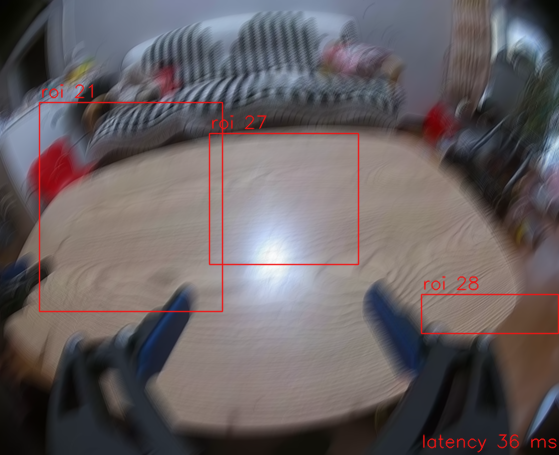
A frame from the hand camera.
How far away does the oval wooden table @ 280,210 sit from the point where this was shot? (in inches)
12
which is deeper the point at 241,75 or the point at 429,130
point at 429,130
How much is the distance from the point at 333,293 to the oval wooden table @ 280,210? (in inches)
6
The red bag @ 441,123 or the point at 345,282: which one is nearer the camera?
point at 345,282
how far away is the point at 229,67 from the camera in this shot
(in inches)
40
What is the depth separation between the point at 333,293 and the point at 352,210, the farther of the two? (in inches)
3
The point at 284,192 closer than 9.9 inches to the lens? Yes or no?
no
